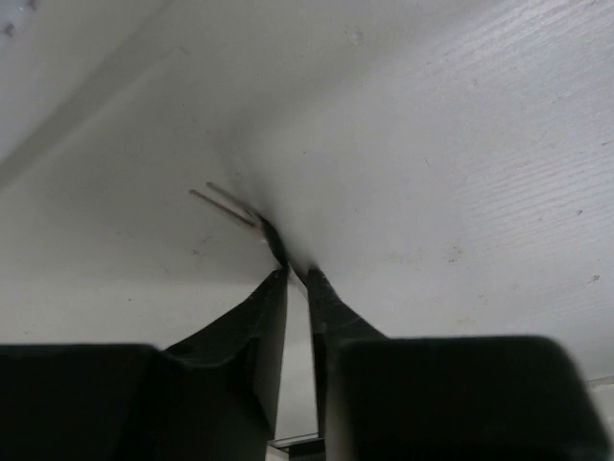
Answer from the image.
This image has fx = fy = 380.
the spot at pixel (206, 313) camera depth	0.17 m
the spot at pixel (506, 214) distance from lens	0.12 m
straight-line distance the spot at pixel (289, 186) to the spot at pixel (145, 281)	0.08 m
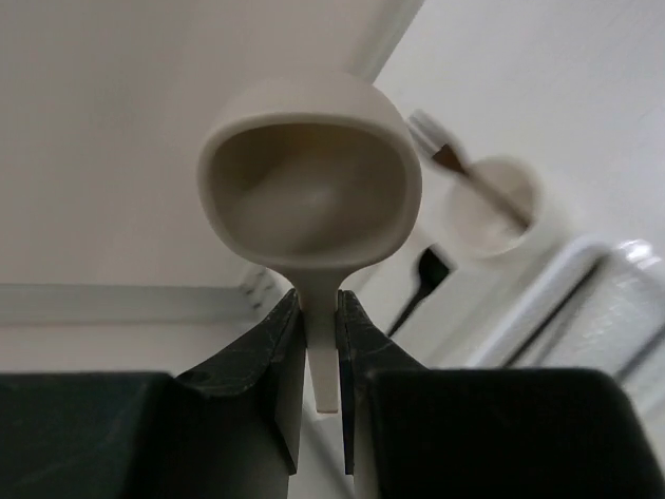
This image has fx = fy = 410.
the spot at pixel (463, 399) camera depth	0.03 m
the spot at pixel (217, 81) distance from lens	0.43 m
straight-line distance the spot at pixel (481, 284) to the spot at pixel (217, 81)	0.33 m
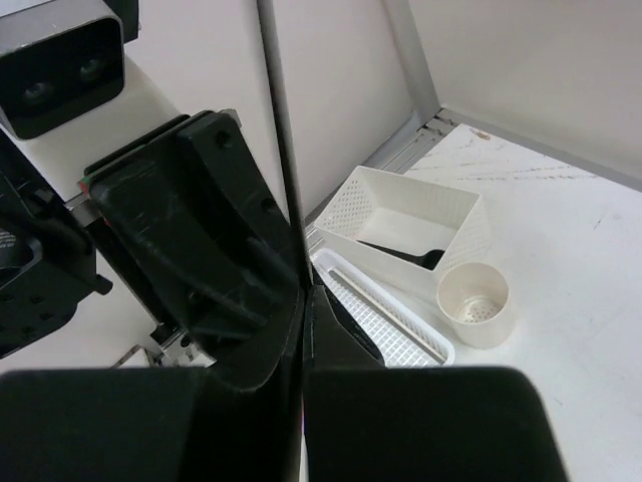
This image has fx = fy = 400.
the spot at pixel (558, 187) camera depth	0.54 m
the spot at pixel (43, 106) distance from lens	0.13 m
straight-line distance the spot at pixel (593, 282) to the spot at pixel (392, 303)	0.23 m
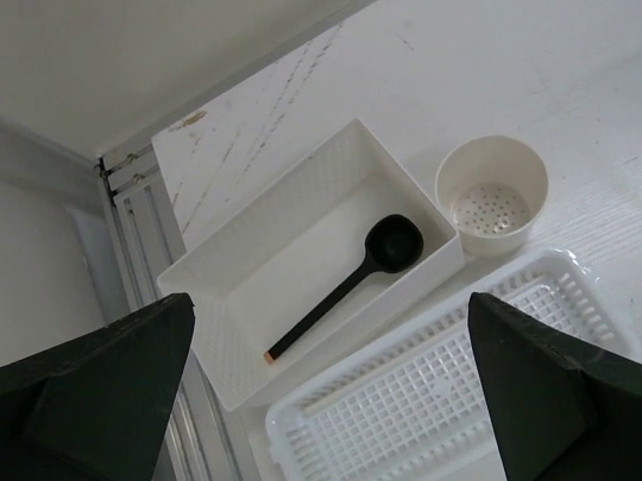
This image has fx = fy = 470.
the spot at pixel (205, 274) camera depth	0.39 m
the spot at pixel (119, 88) distance from lens	0.50 m
straight-line distance the spot at pixel (119, 88) to the spot at pixel (469, 374)	0.45 m
